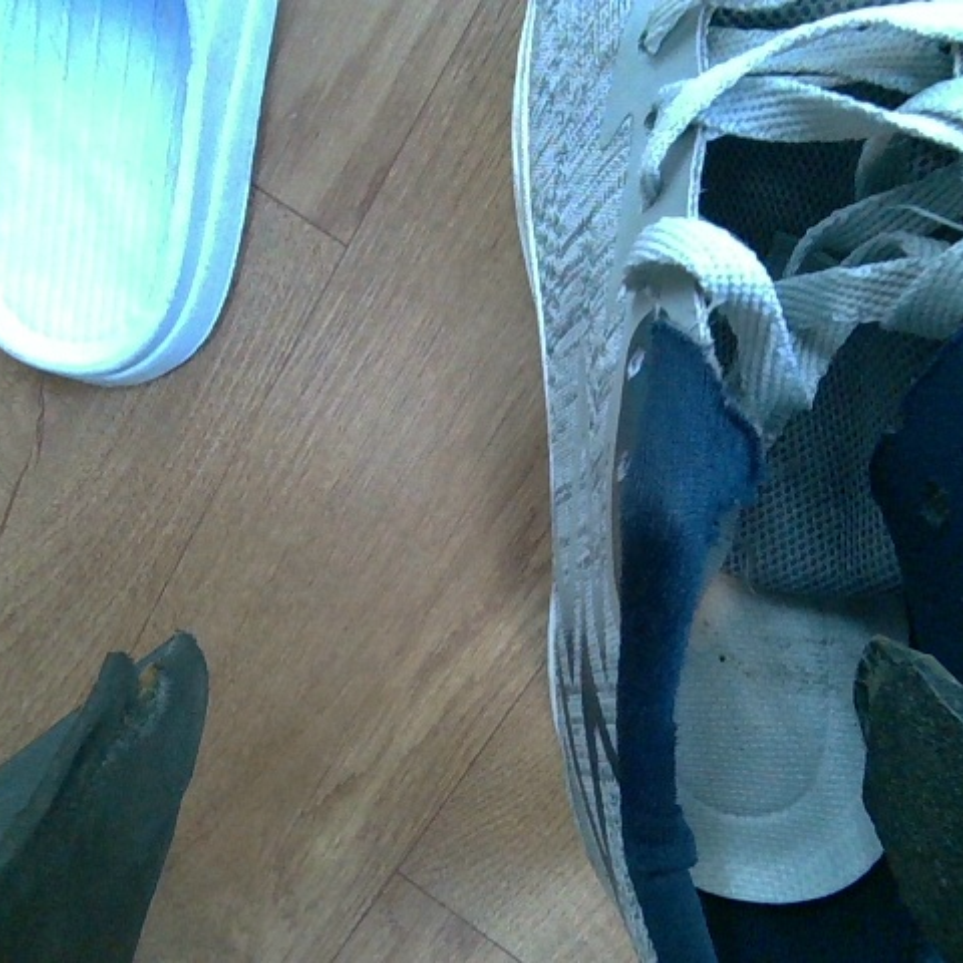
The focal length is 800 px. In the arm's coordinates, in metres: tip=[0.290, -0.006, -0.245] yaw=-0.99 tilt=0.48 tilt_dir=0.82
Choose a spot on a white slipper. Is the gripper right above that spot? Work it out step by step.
White slipper: pixel (99, 119)
Where the gripper would land: (533, 550)
Offset right in the image ≈ -0.114 m
Offset up in the image ≈ 0.109 m
Image right, in the arm's axes = (cos(yaw), sin(yaw)) = (cos(-0.99), sin(-0.99)) = (0.549, -0.836)
Image up, in the arm's axes = (-sin(yaw), cos(yaw)) = (0.836, 0.549)
Move = offset right × image right + offset up × image up = -0.114 × (0.549, -0.836) + 0.109 × (0.836, 0.549) = (0.029, 0.155) m
New position = tip + move = (0.290, -0.006) + (0.029, 0.155) = (0.319, 0.149) m
Distance to move = √(0.029² + 0.155²) = 0.158 m
Lined up (within 0.02 m)? 0.158 ≥ 0.02, so no
